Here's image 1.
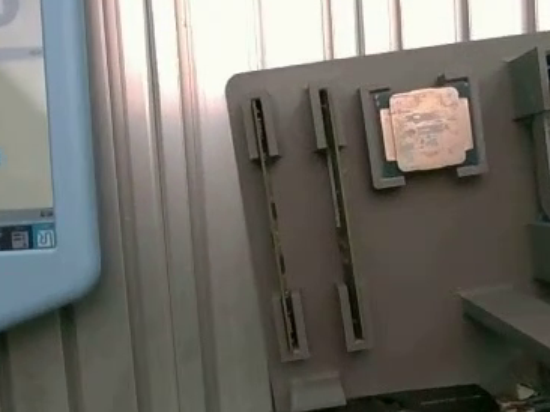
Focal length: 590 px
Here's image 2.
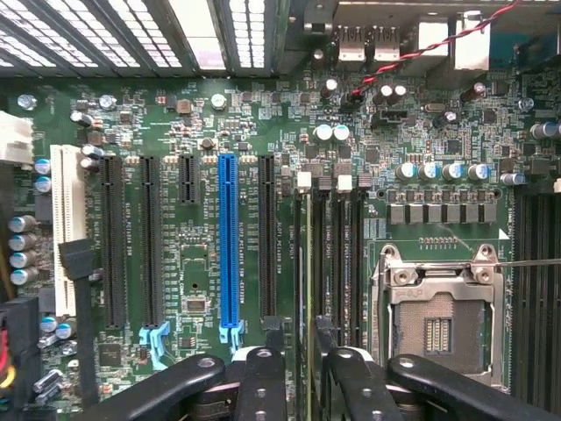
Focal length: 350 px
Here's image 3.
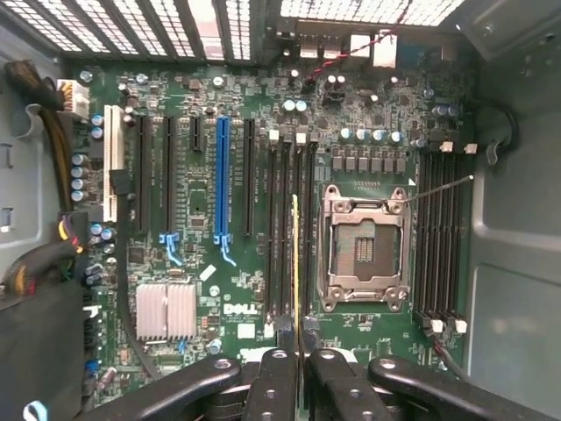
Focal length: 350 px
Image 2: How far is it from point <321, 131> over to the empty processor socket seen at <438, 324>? The distance from point <321, 131> to the empty processor socket seen at <438, 324> is 126 mm.
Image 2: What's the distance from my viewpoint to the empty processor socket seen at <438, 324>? The estimated depth of the empty processor socket seen at <438, 324> from the camera is 193 mm.
